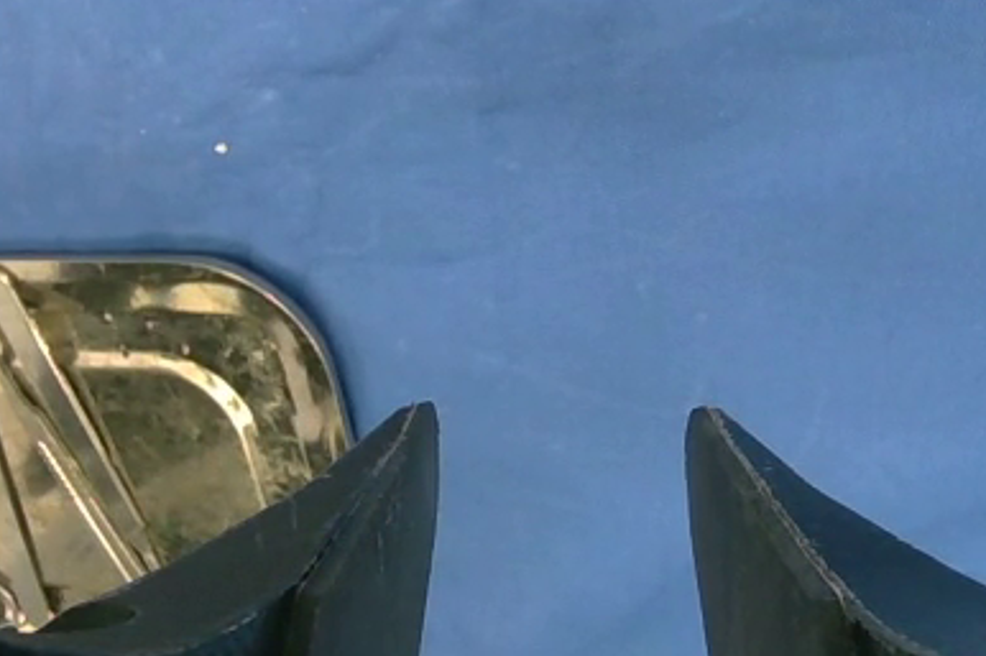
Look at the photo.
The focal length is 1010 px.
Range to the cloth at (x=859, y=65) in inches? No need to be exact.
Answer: 8 in
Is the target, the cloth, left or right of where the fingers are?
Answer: Right
